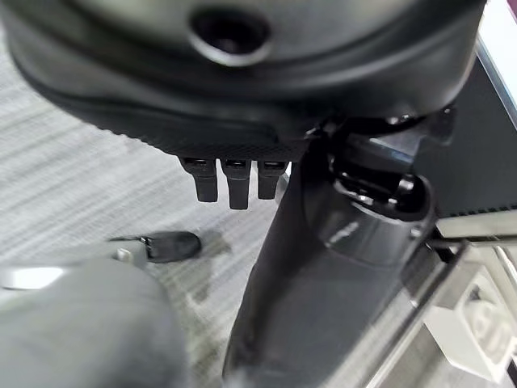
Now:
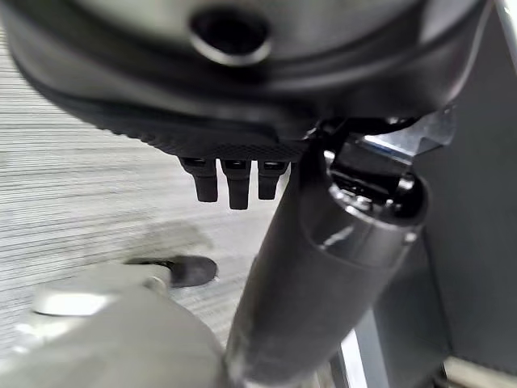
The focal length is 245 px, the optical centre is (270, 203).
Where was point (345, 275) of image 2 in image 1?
on the gripper
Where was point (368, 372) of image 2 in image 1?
hidden
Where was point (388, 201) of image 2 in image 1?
on the gripper
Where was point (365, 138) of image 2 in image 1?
moved
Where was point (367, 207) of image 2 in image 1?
on the gripper
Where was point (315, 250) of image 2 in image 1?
on the gripper
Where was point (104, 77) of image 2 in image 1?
on the gripper
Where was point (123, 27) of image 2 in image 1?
on the gripper
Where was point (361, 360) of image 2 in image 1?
hidden
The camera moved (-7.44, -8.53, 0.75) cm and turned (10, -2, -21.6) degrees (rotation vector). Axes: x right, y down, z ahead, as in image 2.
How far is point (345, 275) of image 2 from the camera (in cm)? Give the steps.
Same point in image 1: it moves with the camera, so can't triangulate
Depth ≈ 6.5 cm
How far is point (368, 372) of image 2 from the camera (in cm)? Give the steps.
Same point in image 1: hidden, so can't triangulate
Depth ≈ 52.9 cm
